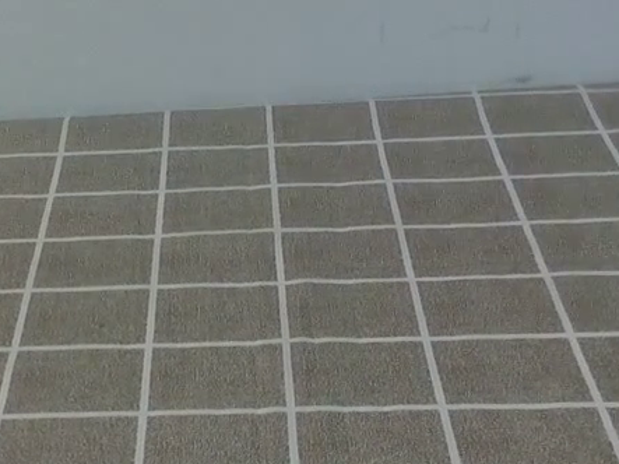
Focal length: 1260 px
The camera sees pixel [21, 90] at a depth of 61.6 cm.
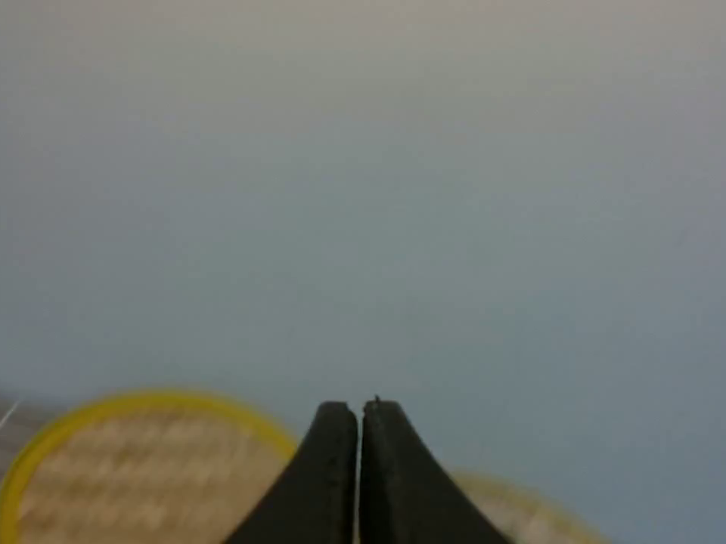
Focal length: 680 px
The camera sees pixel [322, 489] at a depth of 8.5 cm.
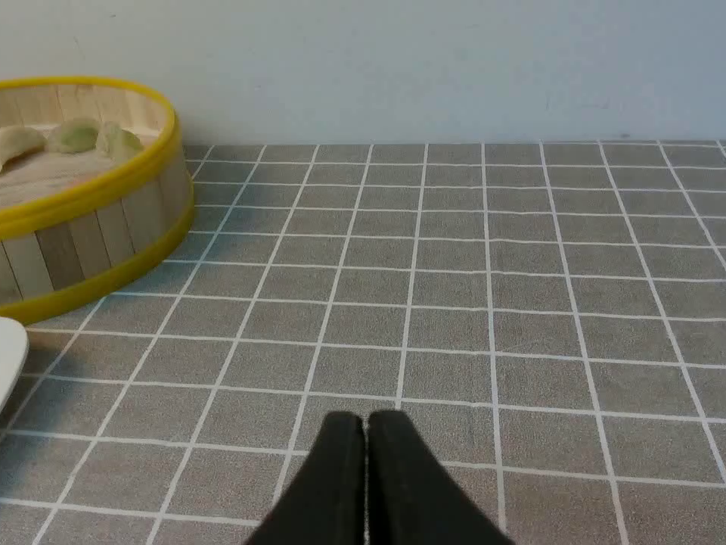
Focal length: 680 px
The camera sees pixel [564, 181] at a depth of 54.9 cm.
